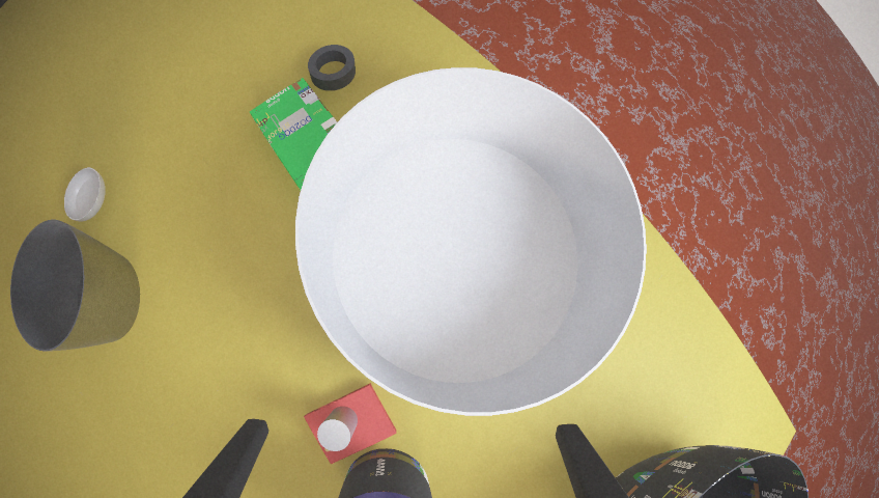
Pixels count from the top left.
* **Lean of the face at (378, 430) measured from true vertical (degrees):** 90
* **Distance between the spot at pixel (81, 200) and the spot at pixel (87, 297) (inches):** 7.2
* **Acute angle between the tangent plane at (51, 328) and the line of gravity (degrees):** 6
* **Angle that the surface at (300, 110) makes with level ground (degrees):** 0
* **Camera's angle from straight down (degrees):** 14
